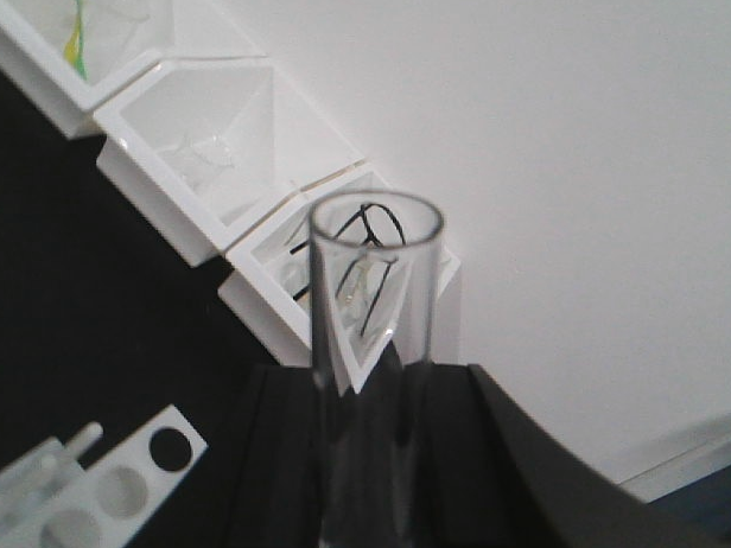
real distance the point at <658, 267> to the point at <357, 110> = 35.0 cm
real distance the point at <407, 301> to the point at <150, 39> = 62.3 cm
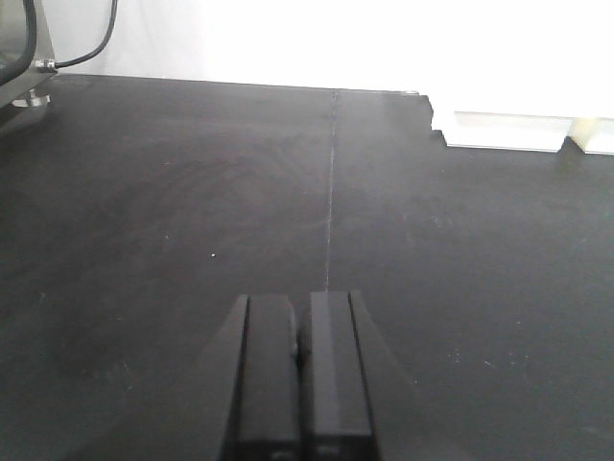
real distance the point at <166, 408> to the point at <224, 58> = 74.3 cm
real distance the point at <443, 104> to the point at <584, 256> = 25.4 cm
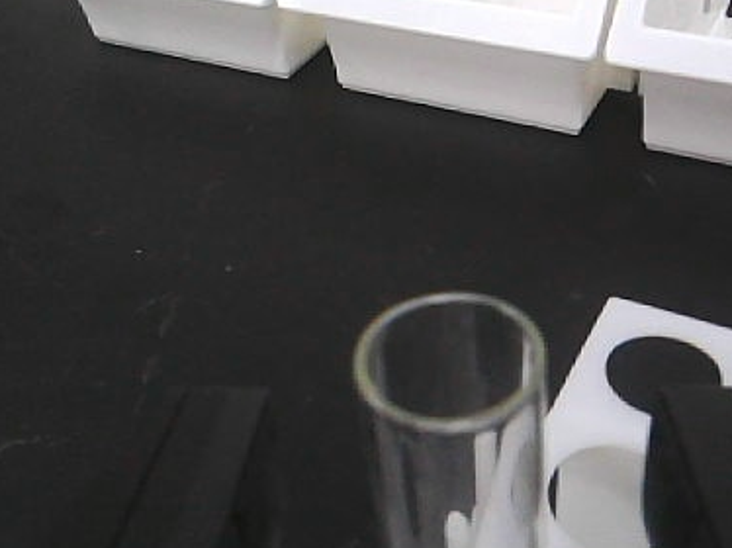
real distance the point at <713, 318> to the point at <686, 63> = 10.0 cm
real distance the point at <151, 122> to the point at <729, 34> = 29.3 cm
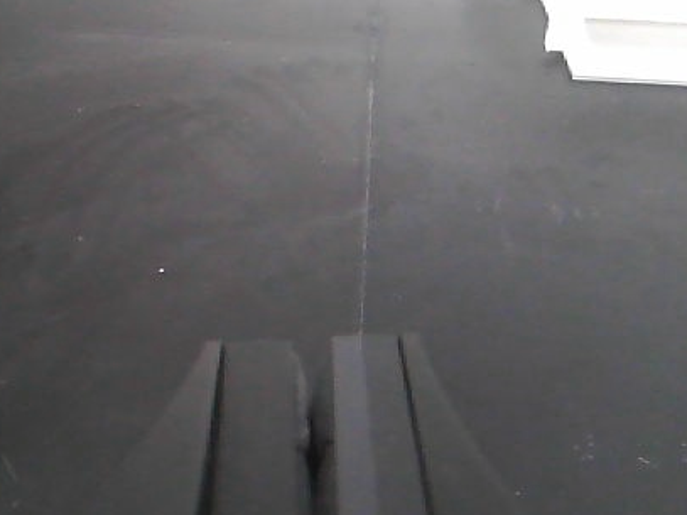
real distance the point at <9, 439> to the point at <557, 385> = 20.8 cm
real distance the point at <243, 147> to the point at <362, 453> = 40.7 cm
